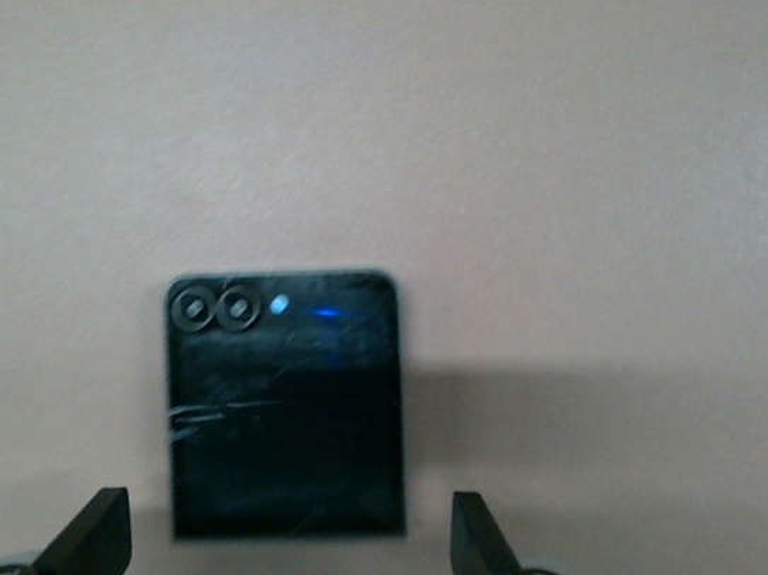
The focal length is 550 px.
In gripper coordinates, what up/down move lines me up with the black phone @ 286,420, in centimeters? up by 2.4 cm
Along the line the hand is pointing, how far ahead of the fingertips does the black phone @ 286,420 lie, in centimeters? 0.7 cm
